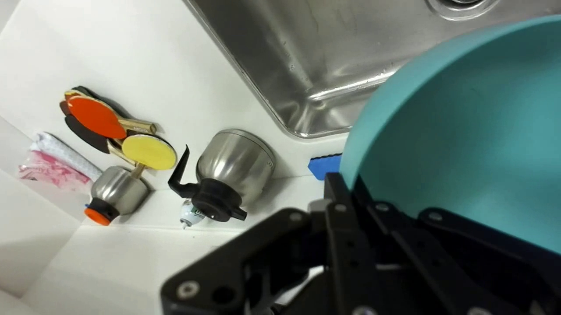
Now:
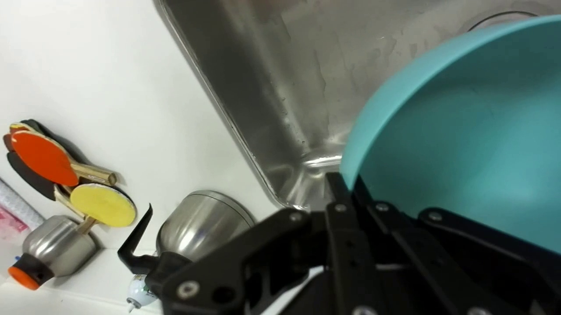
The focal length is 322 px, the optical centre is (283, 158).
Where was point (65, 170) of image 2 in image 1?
[114, 125]
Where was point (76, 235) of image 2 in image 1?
[131, 180]
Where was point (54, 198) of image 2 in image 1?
[108, 151]
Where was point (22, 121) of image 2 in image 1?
[73, 88]
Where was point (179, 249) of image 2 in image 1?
[215, 175]
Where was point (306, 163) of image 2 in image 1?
[310, 98]
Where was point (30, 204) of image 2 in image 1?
[88, 159]
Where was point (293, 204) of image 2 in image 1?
[300, 132]
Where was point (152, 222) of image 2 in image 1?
[190, 158]
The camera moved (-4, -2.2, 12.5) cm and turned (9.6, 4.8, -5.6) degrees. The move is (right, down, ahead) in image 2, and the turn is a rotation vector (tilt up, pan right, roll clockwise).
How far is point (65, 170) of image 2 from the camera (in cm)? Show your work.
In image 1: (114, 125)
Lens distortion: small
Corrected for the turn = (114, 125) rotated by (-9.6, -4.8, 5.6) degrees = (81, 160)
Disparity in x = 81 - 65 = 16 px
Pixels from centre = 81 - 283 = -202 px
Depth = (focal length * move right - pixels from centre * move ahead) / disparity = (322 * (-4) - (-202) * 12.5) / 16 = (-1288 - (-2525)) / 16 = 1237 / 16 = 77.3 cm
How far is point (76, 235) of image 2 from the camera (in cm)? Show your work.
In image 1: (131, 180)
Lens distortion: small
Corrected for the turn = (131, 180) rotated by (-9.6, -4.8, 5.6) degrees = (88, 220)
Disparity in y = 220 - 235 = -15 px
Pixels from centre = 220 - 158 = 62 px
Depth = (focal length * move down - pixels from centre * move ahead) / disparity = (322 * (-2.2) - 62 * 12.5) / (-15) = (-708.4 - 775) / (-15) = -1483.4 / (-15) = 98.9 cm
